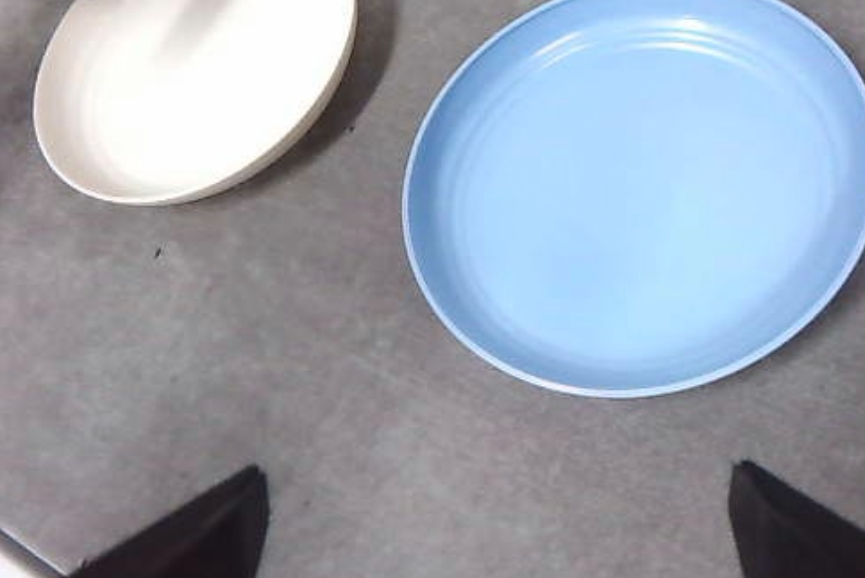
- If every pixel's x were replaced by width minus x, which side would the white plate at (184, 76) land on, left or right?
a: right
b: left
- a: right
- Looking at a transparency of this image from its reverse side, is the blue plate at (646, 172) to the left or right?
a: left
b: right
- a: left
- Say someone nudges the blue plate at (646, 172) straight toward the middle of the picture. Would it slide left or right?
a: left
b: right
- a: left
